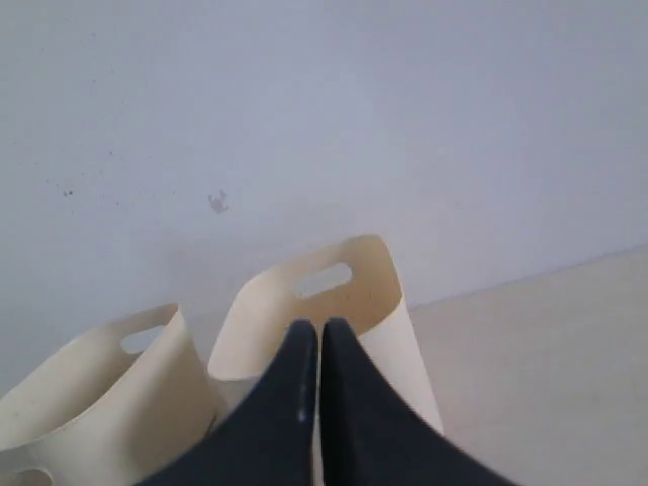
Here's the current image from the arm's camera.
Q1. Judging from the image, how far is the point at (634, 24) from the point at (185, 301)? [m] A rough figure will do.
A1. ~0.66 meters.

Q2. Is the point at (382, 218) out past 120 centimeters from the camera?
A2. No.

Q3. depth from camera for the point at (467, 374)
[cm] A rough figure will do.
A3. ~52 centimeters.

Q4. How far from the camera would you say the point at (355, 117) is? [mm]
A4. ~609 millimeters.

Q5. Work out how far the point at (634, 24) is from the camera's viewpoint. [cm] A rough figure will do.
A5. ~53 centimeters.

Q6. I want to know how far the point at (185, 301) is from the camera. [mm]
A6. ~744 millimeters.

